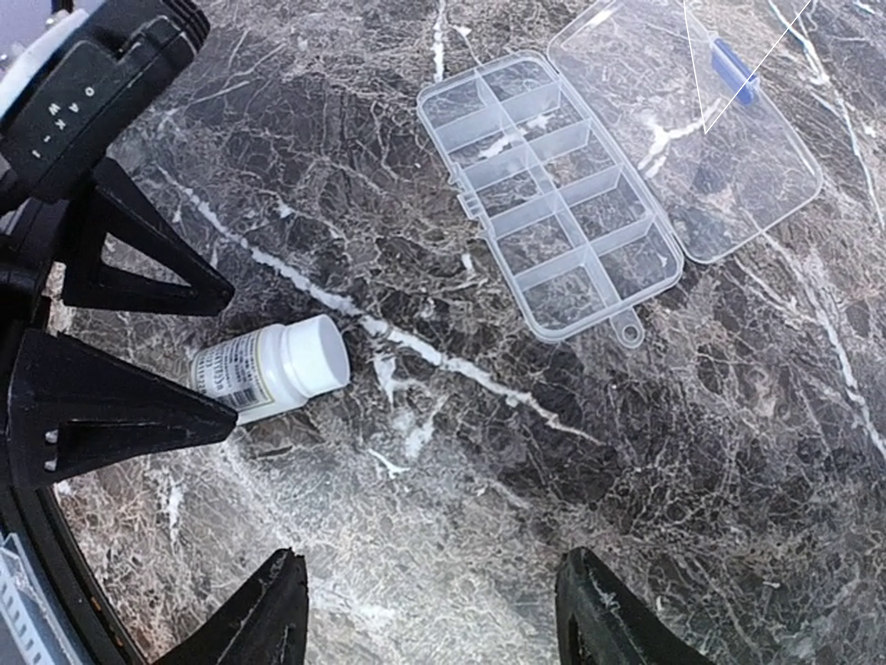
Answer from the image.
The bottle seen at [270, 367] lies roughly 9.8 cm from the fingertips.
